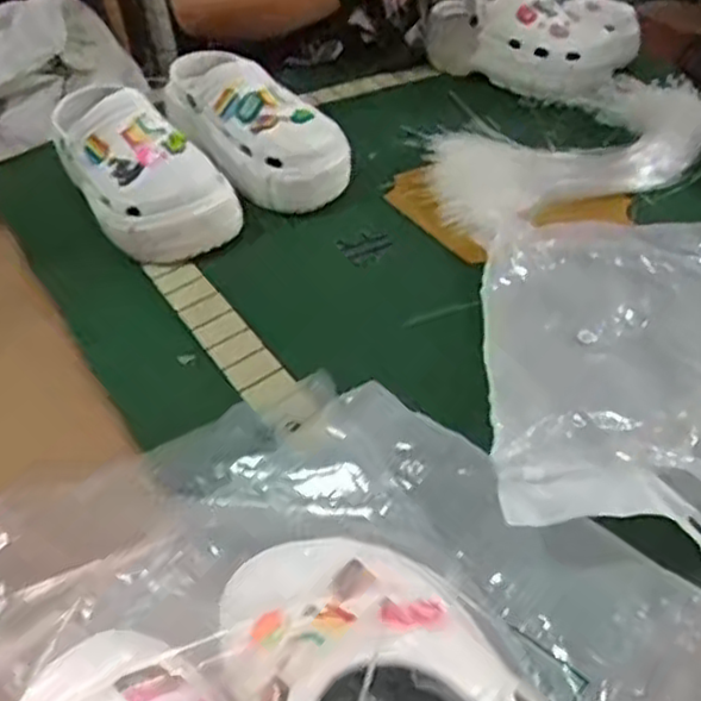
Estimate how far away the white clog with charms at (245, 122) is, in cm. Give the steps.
Edges: (170, 67), (342, 193)
Physical span ≈ 21.8 cm
Span in pixels = sqrt((342 - 170)^2 + (193 - 67)^2) = 213 px
Focal length ≈ 800 px
Distance = focal length * physical span / span in pixels = 800 * 21.8 / 213 = 81.9 cm
